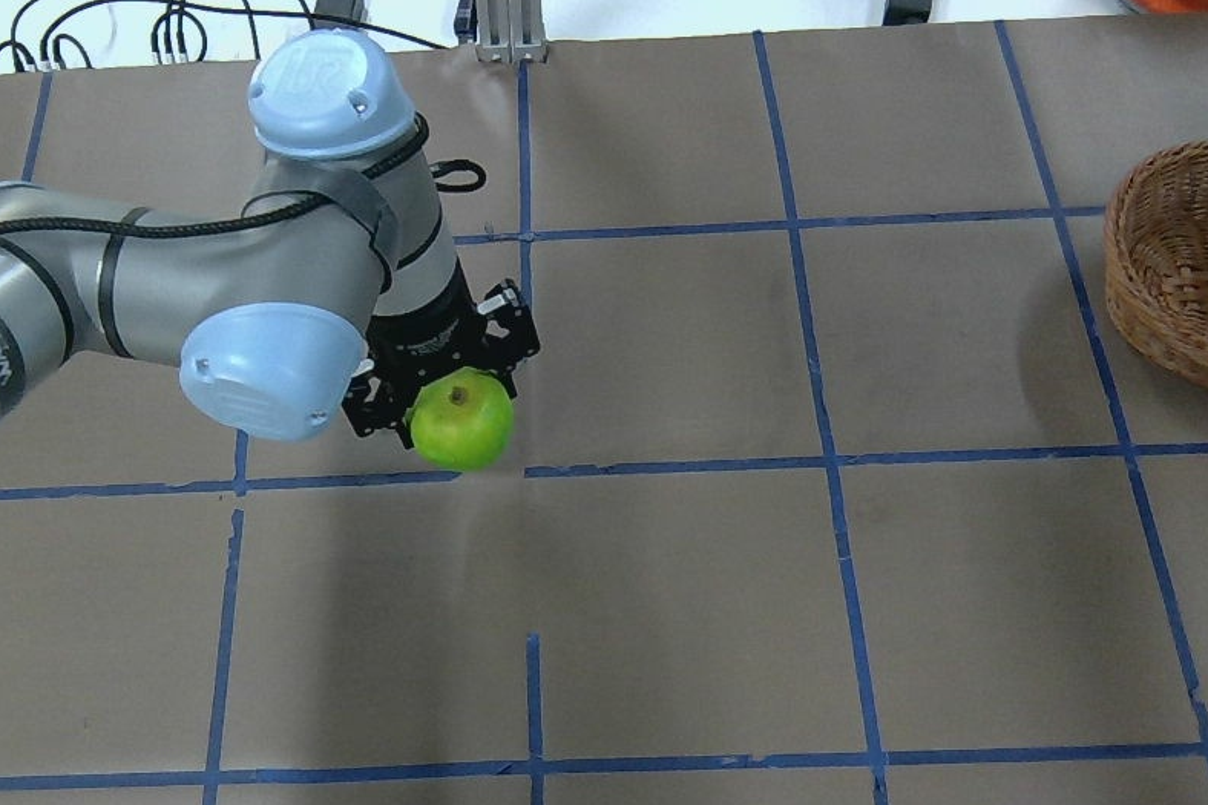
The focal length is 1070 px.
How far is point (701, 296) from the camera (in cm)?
94.6
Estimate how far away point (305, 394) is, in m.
0.483
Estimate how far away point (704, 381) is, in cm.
90.9
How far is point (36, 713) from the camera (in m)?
0.826
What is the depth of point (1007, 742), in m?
0.773
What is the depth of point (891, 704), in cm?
79.4
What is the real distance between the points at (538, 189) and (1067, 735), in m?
0.634
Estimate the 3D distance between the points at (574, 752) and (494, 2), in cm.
68.7
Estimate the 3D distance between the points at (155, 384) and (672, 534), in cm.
46.7
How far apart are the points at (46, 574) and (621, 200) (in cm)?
59.9
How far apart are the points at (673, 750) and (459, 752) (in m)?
0.158
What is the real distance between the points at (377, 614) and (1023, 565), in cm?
50.3
